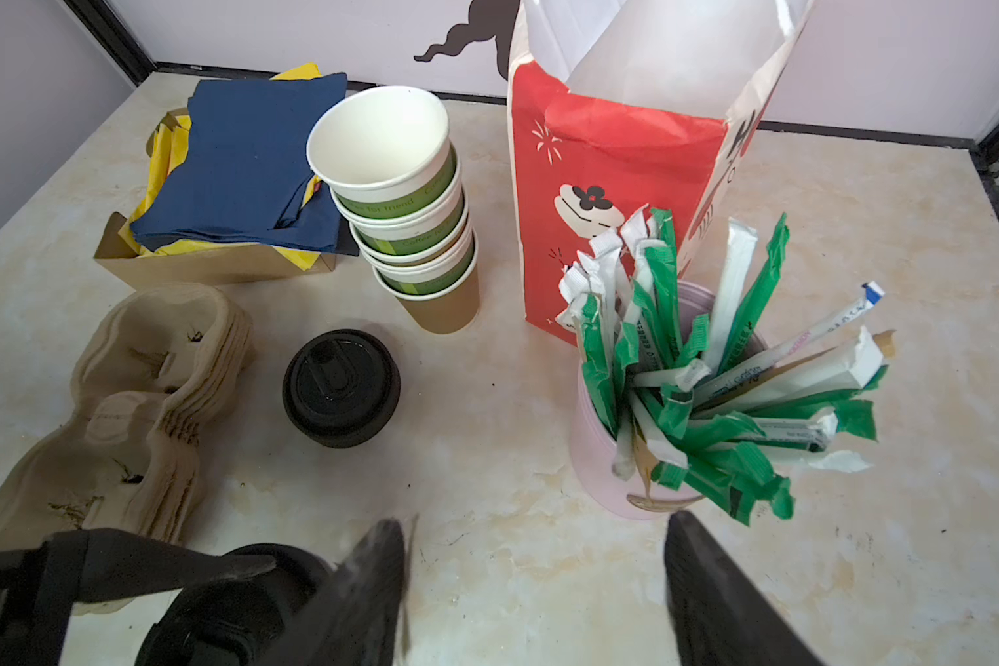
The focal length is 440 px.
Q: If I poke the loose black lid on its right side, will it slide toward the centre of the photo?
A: no
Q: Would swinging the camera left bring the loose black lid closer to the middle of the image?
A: yes
